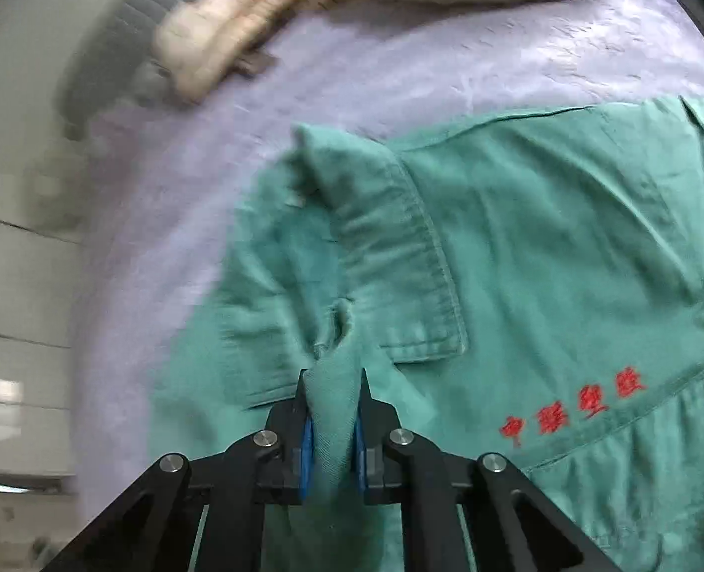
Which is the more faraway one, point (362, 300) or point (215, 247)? Point (215, 247).
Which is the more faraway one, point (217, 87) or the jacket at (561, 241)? Point (217, 87).
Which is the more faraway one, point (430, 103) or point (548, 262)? Point (430, 103).
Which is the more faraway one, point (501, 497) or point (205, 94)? Point (205, 94).
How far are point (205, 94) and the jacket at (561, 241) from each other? 55.2 centimeters.
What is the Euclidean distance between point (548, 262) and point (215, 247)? 27.6 centimeters.
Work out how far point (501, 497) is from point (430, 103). 22.5 centimeters.
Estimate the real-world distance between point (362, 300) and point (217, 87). 48.4 centimeters.
